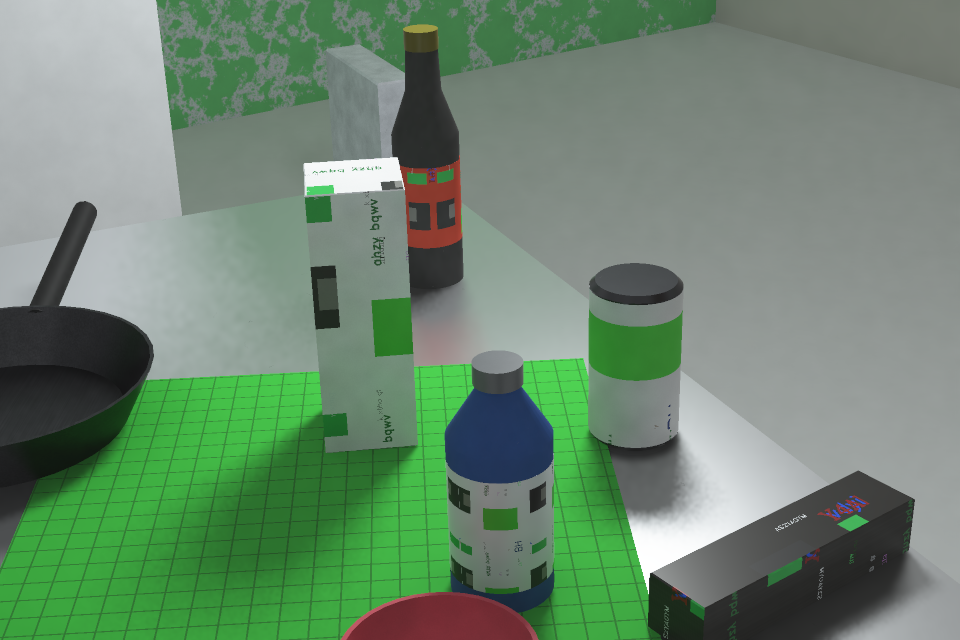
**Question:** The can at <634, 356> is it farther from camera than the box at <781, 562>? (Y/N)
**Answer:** Y

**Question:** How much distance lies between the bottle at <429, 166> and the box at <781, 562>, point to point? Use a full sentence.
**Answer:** The actual distance between the bottle at <429, 166> and the box at <781, 562> is close to 54.7 cm.

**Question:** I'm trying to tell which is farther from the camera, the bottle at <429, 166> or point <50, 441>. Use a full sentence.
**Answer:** Between point <50, 441> and the bottle at <429, 166>, the one that lies farther from the camera is the bottle at <429, 166>.

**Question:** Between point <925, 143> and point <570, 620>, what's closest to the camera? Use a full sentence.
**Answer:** Between point <925, 143> and point <570, 620>, the lens is nearest to point <570, 620>.

